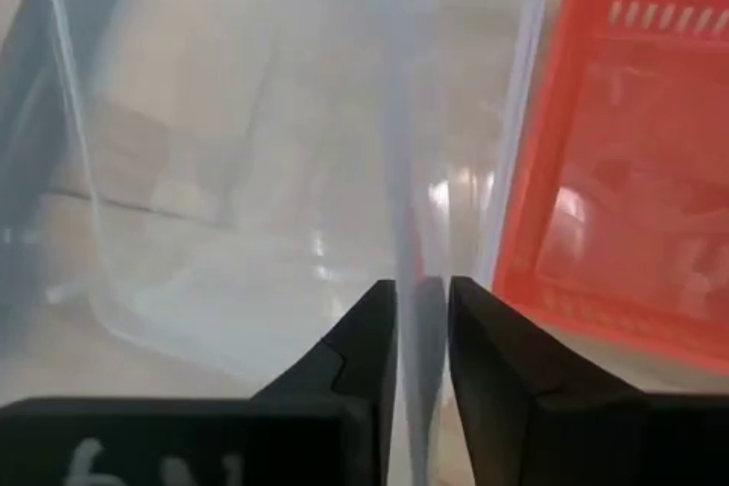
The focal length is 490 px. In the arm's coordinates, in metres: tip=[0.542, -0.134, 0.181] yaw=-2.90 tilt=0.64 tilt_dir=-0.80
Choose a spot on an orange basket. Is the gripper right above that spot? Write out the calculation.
Orange basket: pixel (676, 241)
Where the gripper would land: (505, 303)
Gap right in the picture ~ 0.089 m
Gap up in the picture ~ 0.032 m
Picture right, in the arm's axes = (cos(yaw), sin(yaw)) = (cos(-2.90), sin(-2.90)) = (-0.971, -0.239)
Picture up, in the arm's axes = (-sin(yaw), cos(yaw)) = (0.239, -0.971)
Move = gap right * picture right + gap up * picture up = 0.089 * (-0.971, -0.239) + 0.032 * (0.239, -0.971) = (-0.079, -0.052) m
Goal = tip + move = (0.542, -0.134) + (-0.079, -0.052) = (0.463, -0.186) m
Length of the move = sqrt((-0.079)**2 + (-0.052)**2) = 0.095 m
Lined up (within 0.02 m)? 0.095 >= 0.02, so no
